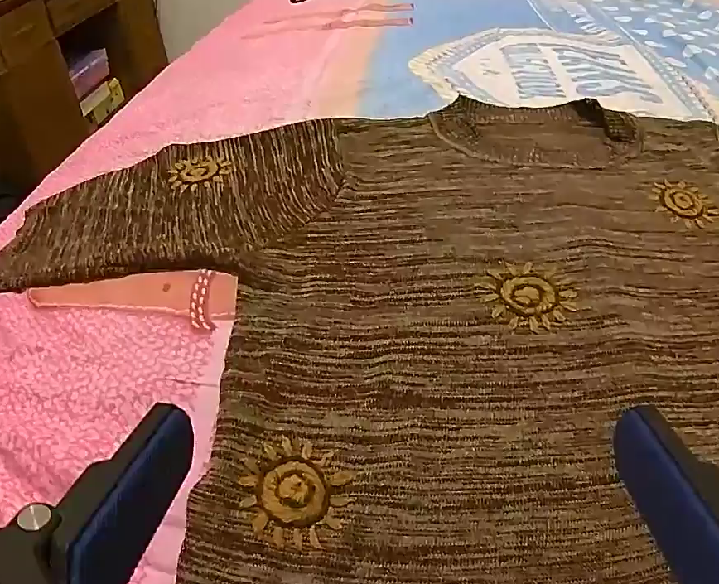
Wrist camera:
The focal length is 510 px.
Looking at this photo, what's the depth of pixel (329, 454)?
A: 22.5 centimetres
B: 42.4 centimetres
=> A
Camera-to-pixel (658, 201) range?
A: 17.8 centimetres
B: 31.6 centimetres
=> B
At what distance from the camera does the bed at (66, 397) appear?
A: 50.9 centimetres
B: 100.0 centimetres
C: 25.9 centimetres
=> C
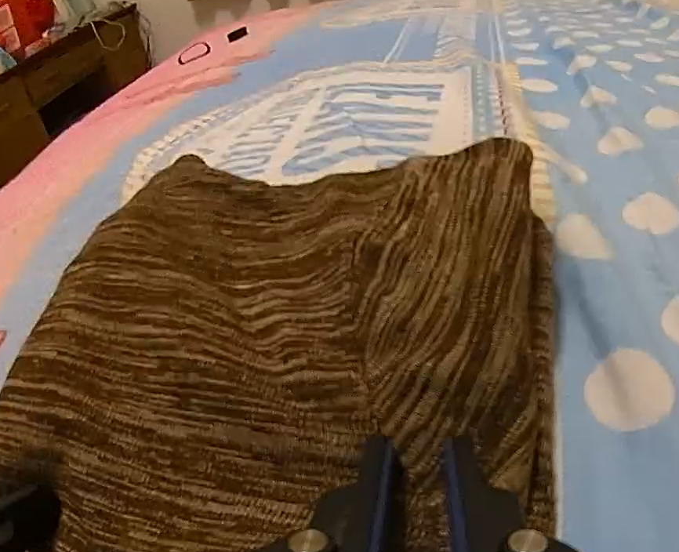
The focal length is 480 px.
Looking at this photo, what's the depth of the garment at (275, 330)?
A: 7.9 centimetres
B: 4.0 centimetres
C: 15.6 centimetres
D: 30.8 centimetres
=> C
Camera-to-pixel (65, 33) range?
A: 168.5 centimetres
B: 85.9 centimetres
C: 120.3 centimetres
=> A
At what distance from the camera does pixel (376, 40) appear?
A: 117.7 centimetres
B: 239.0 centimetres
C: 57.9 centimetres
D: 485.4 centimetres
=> C
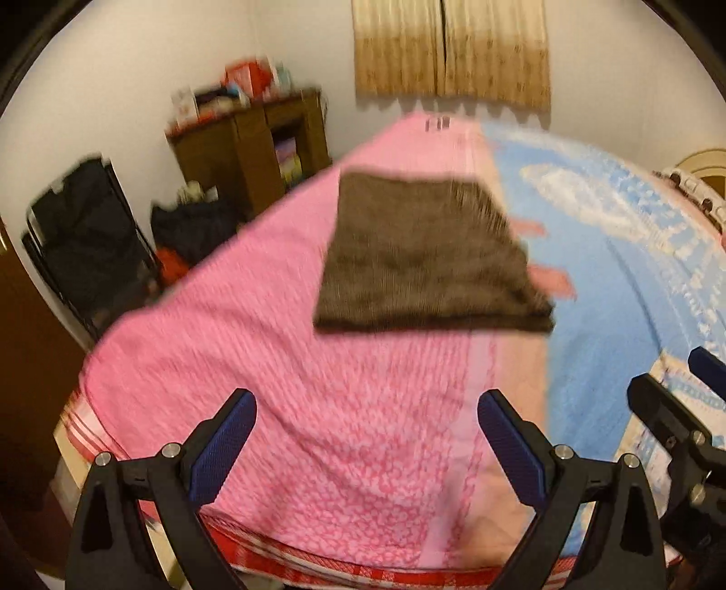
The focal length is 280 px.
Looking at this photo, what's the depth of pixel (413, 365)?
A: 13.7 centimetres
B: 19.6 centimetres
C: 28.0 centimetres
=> B
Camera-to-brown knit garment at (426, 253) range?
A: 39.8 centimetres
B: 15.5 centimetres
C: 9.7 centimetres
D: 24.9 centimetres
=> D
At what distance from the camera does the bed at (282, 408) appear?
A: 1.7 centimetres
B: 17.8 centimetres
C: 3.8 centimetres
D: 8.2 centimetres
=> B
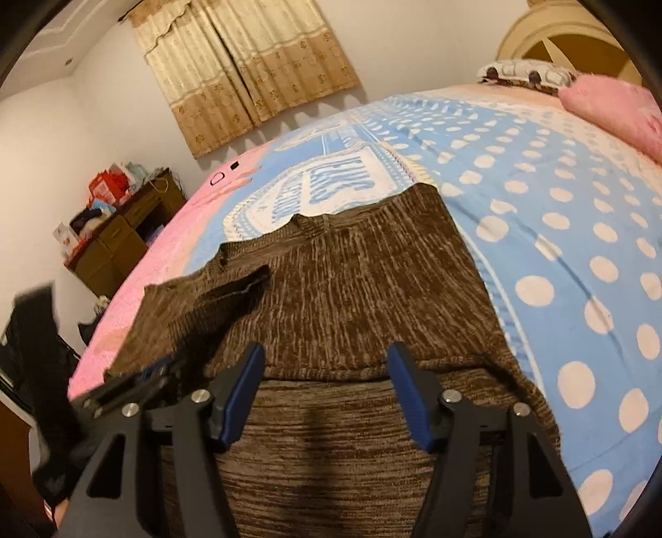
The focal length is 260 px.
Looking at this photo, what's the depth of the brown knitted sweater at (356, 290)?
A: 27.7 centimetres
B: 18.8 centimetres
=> B
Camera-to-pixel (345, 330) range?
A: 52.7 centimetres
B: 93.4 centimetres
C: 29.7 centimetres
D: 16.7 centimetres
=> D
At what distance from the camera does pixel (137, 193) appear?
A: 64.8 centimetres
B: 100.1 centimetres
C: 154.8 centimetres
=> C
